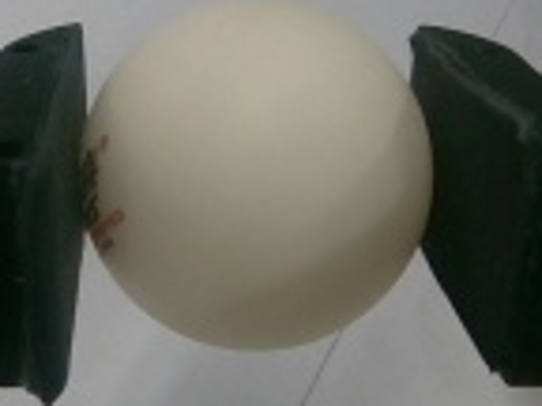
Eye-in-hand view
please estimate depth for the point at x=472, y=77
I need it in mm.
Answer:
92 mm.
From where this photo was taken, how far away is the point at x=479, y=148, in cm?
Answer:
8.9 cm.
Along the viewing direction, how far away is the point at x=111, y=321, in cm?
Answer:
17.6 cm.
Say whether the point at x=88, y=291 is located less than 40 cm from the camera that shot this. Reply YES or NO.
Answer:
YES.
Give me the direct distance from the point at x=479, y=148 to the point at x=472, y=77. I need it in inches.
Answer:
0.3 in.
